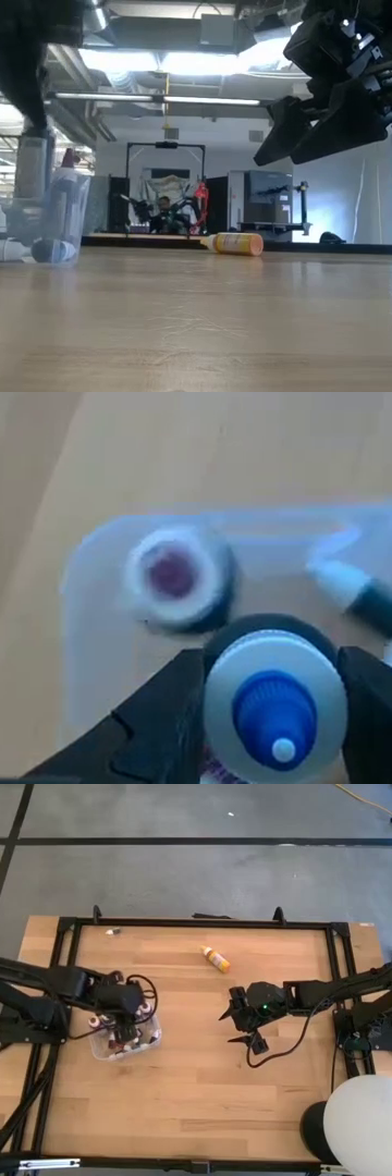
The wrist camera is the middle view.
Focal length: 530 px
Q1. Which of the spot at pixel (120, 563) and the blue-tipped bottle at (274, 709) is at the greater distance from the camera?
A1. The spot at pixel (120, 563).

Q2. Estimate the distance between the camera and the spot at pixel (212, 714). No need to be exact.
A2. Roughly 93 millimetres.

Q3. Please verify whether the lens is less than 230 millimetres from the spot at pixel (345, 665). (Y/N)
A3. Y.

